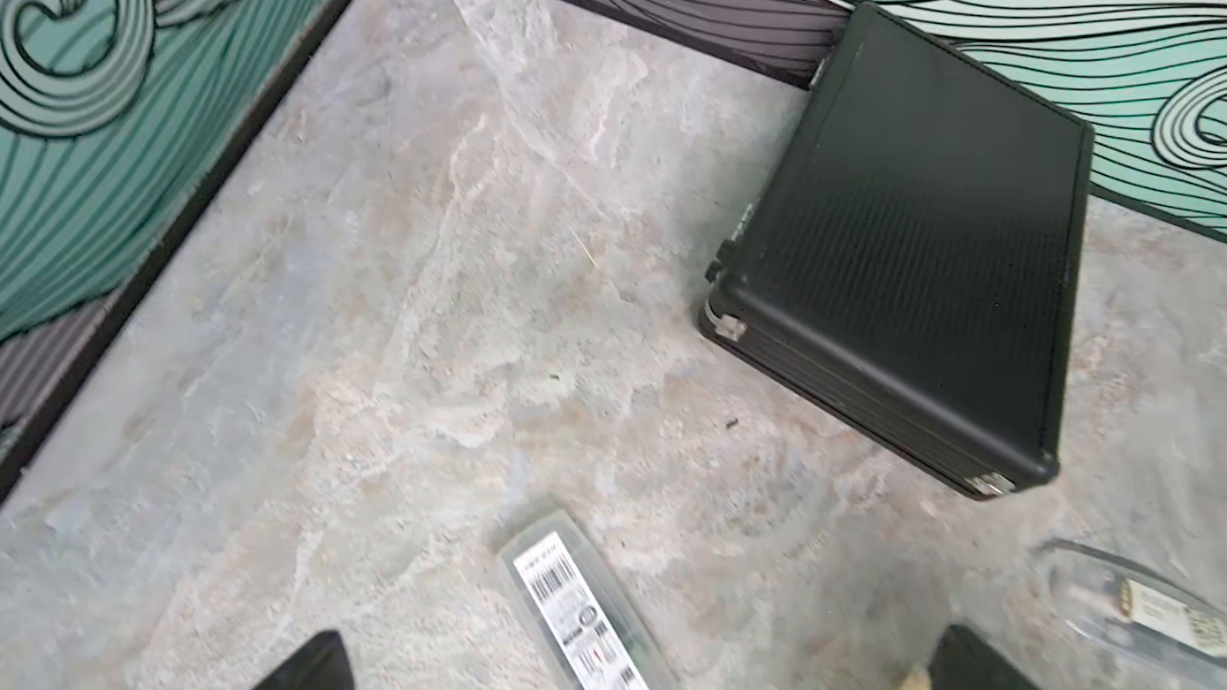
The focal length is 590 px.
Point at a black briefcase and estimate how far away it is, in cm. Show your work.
Location: (890, 278)
Opposite edges: (776, 167), (1069, 333)
Size in the image = √((1069 − 776)² + (333 − 167)²) = 337 px
Real size ≈ 20.4 cm
Distance from the camera = focal length × real size / size in the image = 590 × 20.4 / 337 = 35.7 cm
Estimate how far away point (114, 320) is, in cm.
33.8
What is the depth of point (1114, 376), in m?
0.446
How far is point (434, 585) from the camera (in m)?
0.295
